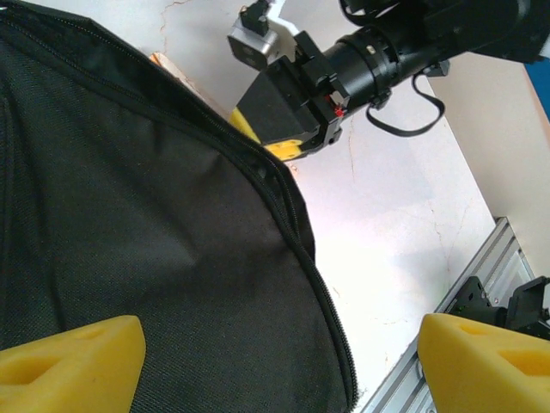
<question>What's the left-right, up-down, front-back correction to get the jaws on the zip near x=253, y=146? (Unit: cm) Roughly is fine. Say it as you would aloud.</question>
<answer>left two centimetres, up zero centimetres and forward seventeen centimetres</answer>
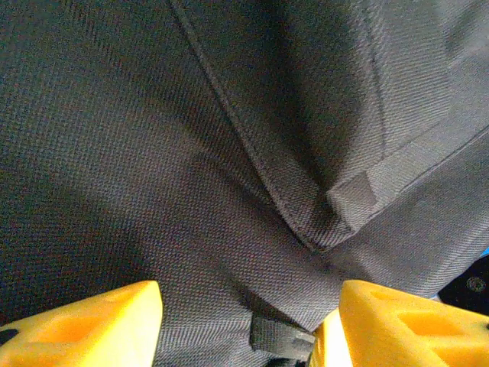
<question>What's the left-right, up-down, front-back correction to get the jaws on the fabric near x=170, y=138? (Unit: cm) Roughly is fine. Say it as you would aloud.</question>
<answer>left three centimetres, up four centimetres and forward three centimetres</answer>
